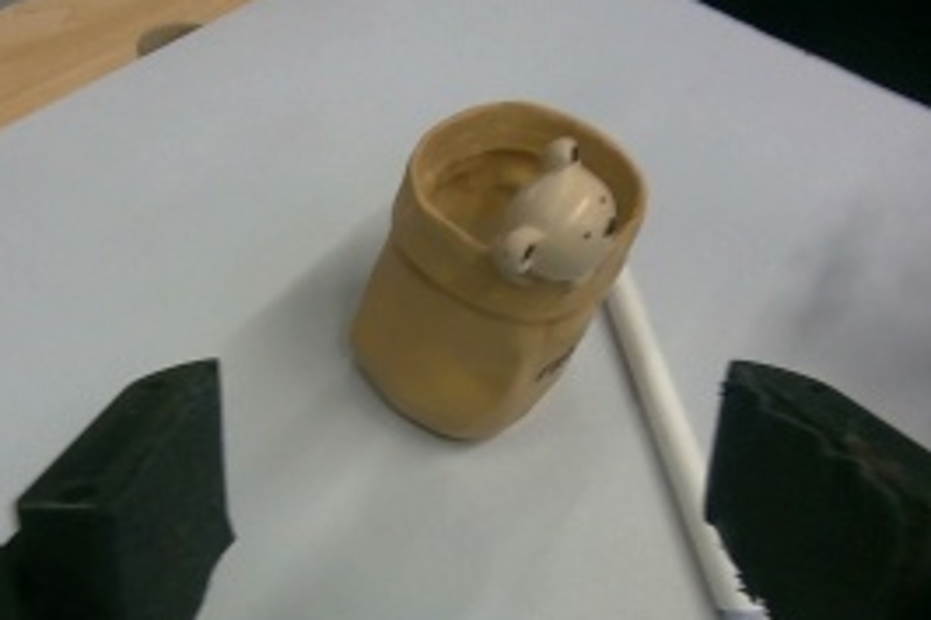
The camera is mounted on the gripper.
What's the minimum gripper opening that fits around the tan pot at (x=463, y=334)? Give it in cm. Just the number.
6.3
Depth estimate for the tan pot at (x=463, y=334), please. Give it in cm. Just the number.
21.8
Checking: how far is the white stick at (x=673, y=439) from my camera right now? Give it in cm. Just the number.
25.8
